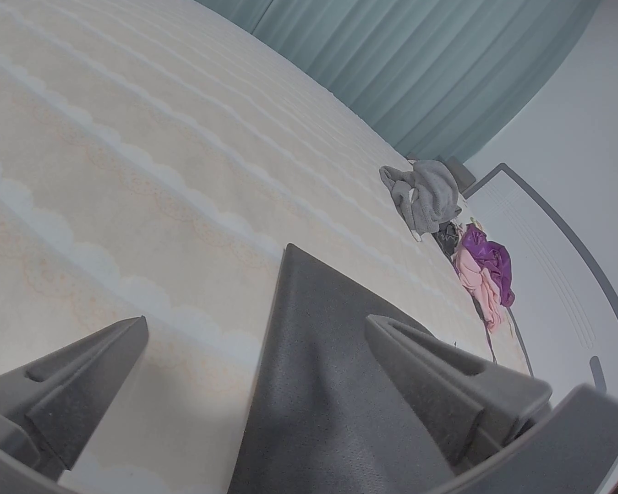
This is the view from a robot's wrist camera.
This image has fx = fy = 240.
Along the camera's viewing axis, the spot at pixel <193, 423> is 8.5 centimetres out.
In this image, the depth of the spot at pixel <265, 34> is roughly 105.6 centimetres.
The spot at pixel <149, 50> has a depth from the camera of 19.5 centimetres.
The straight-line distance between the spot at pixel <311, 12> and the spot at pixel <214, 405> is 165.6 centimetres.
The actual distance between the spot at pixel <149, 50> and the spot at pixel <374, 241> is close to 39.2 centimetres.
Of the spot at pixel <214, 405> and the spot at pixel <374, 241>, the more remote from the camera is the spot at pixel <374, 241>.
